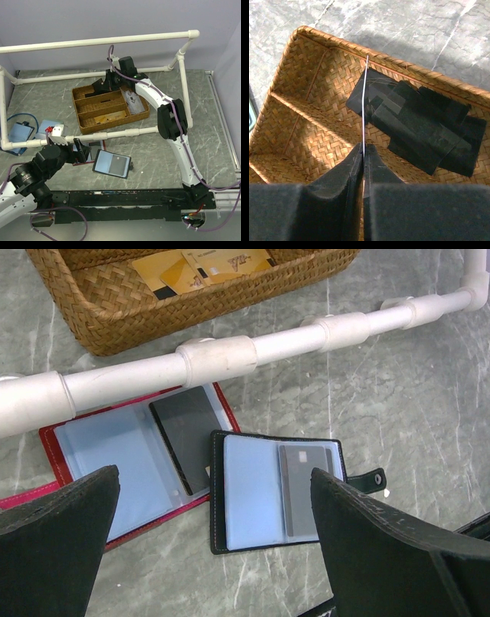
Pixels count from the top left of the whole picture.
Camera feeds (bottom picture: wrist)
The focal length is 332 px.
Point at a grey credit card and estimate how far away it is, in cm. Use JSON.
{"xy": [303, 488], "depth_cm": 31.8}
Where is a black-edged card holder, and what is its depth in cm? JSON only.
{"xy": [252, 498], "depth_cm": 29.3}
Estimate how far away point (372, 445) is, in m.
0.384
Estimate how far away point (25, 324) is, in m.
0.267
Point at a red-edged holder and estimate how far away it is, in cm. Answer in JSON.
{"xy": [56, 452], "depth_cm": 24.9}
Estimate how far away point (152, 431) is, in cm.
27.7
